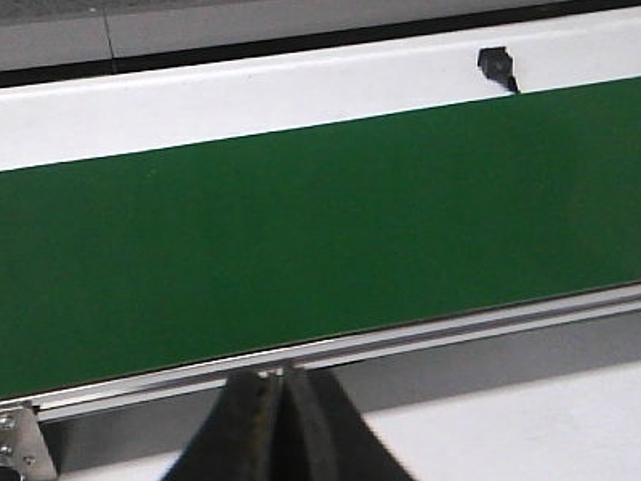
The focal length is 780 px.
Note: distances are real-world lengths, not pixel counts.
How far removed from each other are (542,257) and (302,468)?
31.7cm

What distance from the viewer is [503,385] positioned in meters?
0.424

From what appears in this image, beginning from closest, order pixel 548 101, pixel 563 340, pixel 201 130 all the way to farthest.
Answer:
pixel 563 340
pixel 548 101
pixel 201 130

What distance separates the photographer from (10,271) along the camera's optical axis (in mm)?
378

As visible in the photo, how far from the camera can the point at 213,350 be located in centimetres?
35.1

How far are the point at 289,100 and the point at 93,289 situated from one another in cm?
26.4

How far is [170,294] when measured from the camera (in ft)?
1.220

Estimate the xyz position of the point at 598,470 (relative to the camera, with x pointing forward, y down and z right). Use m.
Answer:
(0.391, 0.112, 0.134)

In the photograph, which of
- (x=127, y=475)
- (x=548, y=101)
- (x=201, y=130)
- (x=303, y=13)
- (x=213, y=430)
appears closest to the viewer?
(x=213, y=430)

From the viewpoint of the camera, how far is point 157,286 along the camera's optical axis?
0.375m

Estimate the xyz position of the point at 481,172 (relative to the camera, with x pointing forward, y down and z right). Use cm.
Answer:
(43.4, -3.7, 8.7)

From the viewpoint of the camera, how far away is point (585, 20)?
67.1 cm

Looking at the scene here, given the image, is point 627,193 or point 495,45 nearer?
point 627,193

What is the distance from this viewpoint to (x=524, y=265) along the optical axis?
0.389 m

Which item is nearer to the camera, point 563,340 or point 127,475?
point 127,475

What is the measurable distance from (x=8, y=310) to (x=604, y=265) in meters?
0.285

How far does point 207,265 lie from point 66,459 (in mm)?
120

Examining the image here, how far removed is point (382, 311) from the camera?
367 mm

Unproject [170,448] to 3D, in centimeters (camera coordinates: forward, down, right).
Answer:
(39.3, 10.5, -7.6)

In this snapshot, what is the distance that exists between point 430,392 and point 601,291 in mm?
101

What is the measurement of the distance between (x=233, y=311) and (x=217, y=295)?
0.013 meters

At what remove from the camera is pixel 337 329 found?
36.0cm

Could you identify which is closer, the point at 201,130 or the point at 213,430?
the point at 213,430
